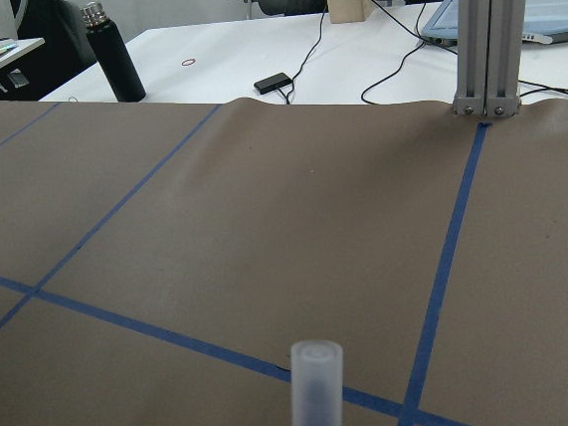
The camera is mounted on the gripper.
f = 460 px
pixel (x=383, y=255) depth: 41.7 cm
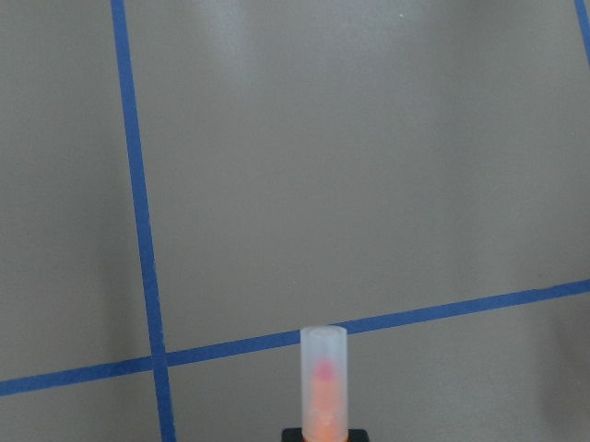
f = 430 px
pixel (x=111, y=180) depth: 31.8 cm
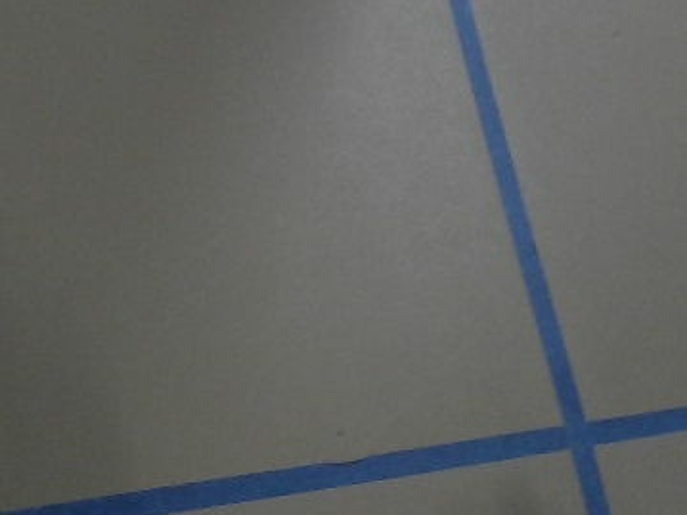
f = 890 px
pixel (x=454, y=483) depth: 31.5 cm
